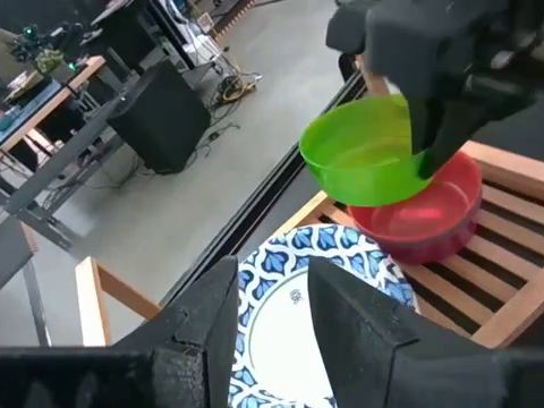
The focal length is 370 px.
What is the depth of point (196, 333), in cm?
6.2
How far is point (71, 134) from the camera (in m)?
3.016
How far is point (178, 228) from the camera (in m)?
2.212
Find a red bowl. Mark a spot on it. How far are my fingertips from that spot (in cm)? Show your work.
Where the fingertips would meet: at (274, 272), depth ≈ 11.0 cm
Red bowl: at (423, 215), depth ≈ 36.9 cm
Forward = object depth - fingertip depth = 36.9 - 11.0 = 25.9 cm
Right of the fingertips ≈ 17.5 cm
Down from the fingertips ≈ -1.1 cm
Straight-line distance = √(forward² + right² + down²) = √(25.9² + 17.5² + (-1.1)²) = 31.3 cm
